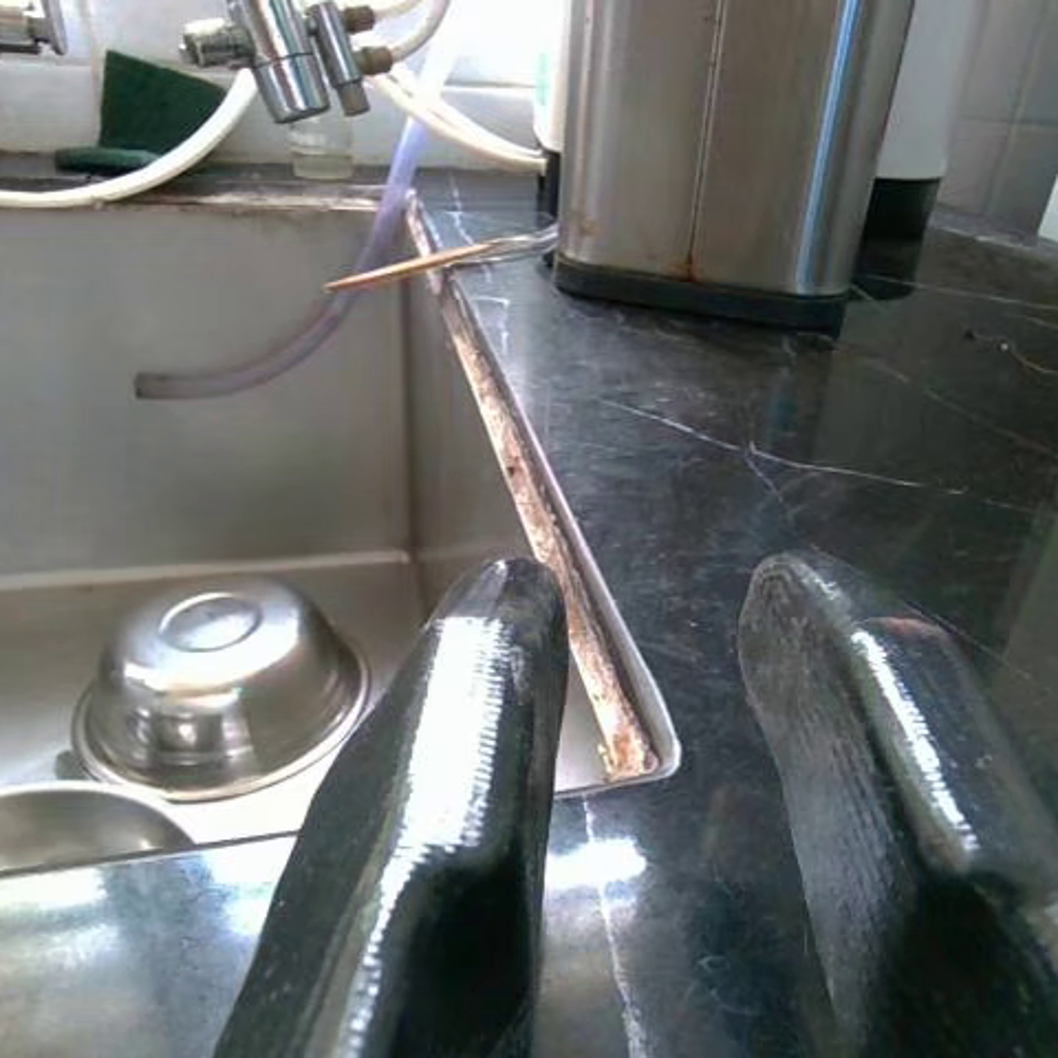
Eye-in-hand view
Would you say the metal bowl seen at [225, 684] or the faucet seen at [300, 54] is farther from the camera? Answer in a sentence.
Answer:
Between the faucet seen at [300, 54] and the metal bowl seen at [225, 684], the one that lies farther from the camera is the metal bowl.
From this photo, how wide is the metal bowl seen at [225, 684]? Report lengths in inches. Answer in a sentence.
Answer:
The width of the metal bowl seen at [225, 684] is 5.6 in.
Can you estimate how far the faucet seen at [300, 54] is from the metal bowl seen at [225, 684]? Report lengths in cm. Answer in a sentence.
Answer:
The direct distance between the metal bowl seen at [225, 684] and the faucet seen at [300, 54] works out to 28.5 cm.
